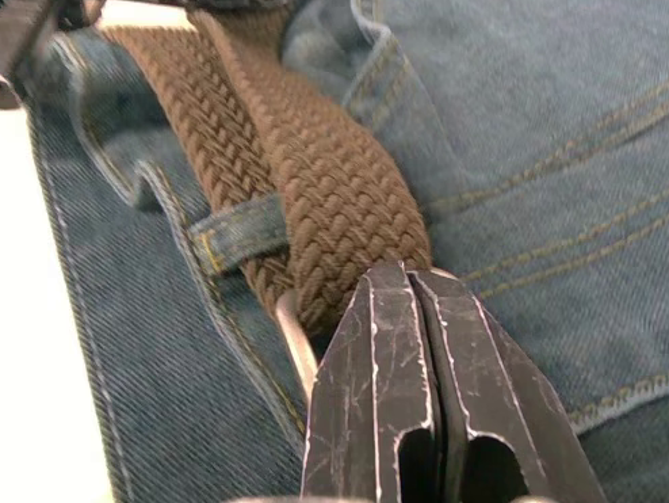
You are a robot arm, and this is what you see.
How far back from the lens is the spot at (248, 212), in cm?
approximately 12.1 cm
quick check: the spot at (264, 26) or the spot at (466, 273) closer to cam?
the spot at (466, 273)
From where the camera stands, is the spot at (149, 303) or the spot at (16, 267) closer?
the spot at (149, 303)
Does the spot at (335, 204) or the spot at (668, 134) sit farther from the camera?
the spot at (668, 134)
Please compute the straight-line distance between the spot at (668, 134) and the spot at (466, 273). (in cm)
approximately 7.9 cm
